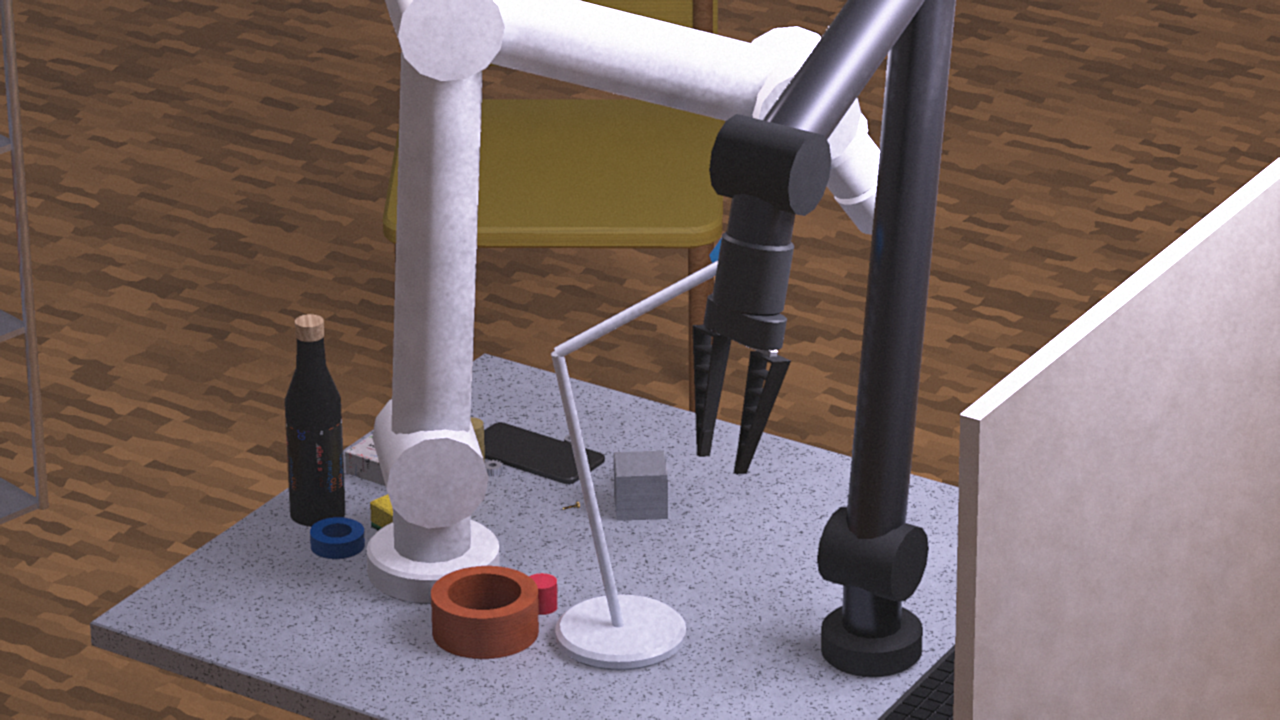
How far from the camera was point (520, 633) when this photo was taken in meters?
4.987

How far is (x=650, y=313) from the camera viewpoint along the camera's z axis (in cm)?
712.4

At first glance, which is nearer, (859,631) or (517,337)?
(859,631)

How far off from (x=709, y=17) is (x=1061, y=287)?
873 mm

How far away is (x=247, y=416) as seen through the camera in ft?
22.458

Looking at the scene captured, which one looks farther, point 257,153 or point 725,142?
point 257,153

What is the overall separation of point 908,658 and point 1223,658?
1.040 feet

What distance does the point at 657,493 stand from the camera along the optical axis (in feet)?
17.159

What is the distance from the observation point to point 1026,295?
282.10 inches

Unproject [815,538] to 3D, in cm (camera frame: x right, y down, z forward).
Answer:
(18.6, 19.0, 520.4)

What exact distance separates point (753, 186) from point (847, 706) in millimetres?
644

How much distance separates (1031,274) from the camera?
23.714 feet

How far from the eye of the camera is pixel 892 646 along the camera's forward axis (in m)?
4.931

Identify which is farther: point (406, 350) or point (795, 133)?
point (406, 350)

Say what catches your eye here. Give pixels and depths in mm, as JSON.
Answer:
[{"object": "bottle", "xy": [313, 431], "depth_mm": 5186}, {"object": "cylinder", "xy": [546, 593], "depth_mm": 5053}]

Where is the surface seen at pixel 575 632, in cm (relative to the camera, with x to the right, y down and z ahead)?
(-6.6, 27.8, 499.5)

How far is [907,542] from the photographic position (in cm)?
489.7

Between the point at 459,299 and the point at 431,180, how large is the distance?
139mm
